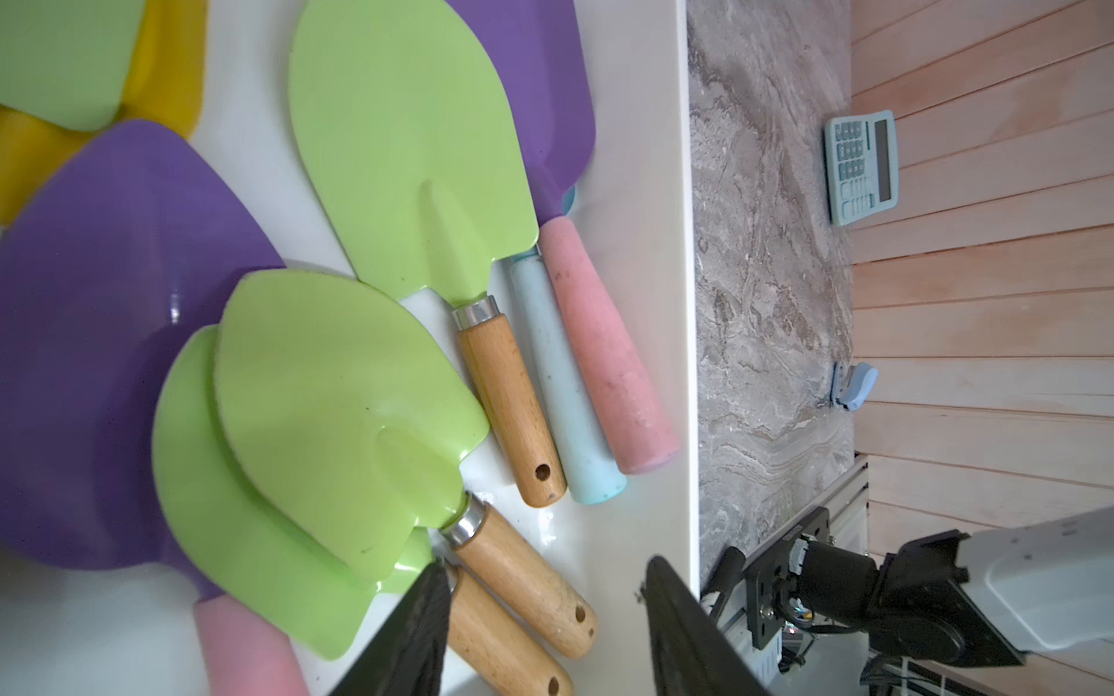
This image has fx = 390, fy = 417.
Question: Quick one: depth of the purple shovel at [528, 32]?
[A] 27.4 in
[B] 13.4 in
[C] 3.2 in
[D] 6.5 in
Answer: D

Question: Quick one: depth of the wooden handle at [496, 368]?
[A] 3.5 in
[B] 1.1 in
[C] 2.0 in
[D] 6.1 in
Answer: D

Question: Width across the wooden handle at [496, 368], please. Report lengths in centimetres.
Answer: 2.1 cm

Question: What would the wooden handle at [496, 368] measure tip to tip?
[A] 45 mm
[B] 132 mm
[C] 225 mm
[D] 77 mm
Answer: D

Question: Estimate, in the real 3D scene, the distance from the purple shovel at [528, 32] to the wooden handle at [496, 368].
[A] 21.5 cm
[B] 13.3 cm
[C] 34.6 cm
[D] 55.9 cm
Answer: B

